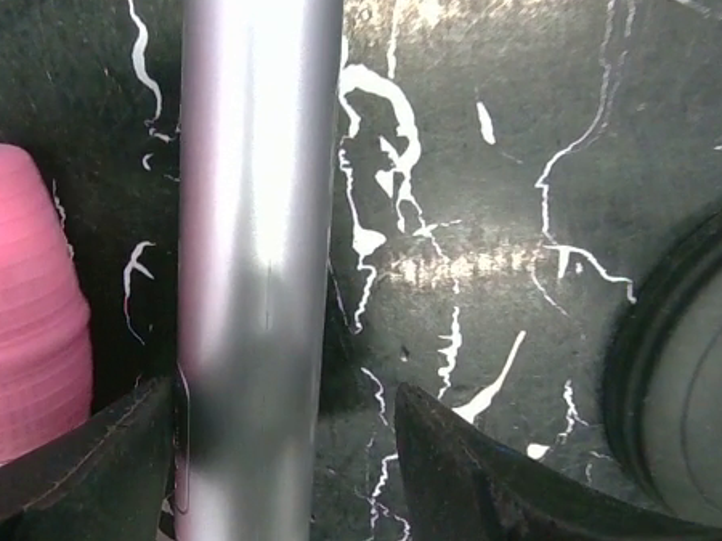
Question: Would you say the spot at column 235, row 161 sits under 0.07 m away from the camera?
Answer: nope

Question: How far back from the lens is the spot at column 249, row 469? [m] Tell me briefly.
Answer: Approximately 0.12 m.

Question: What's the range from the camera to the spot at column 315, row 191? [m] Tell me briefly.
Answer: 0.11 m, roughly.

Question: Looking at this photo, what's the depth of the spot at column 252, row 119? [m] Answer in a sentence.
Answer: I'd say 0.10 m.

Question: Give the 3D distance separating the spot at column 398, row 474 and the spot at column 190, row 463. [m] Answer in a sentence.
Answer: They're about 0.07 m apart.

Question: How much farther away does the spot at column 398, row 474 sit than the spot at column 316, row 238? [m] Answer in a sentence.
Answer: That's about 0.07 m.

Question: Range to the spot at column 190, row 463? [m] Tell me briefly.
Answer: Maybe 0.13 m.

